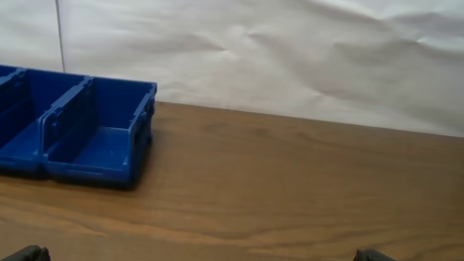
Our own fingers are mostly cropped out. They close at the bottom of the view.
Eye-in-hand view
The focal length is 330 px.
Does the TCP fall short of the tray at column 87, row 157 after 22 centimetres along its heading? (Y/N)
Y
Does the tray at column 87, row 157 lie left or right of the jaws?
left
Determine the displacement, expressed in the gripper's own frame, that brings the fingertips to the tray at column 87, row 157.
16.1 centimetres to the left; 13.9 centimetres down; 29.9 centimetres forward
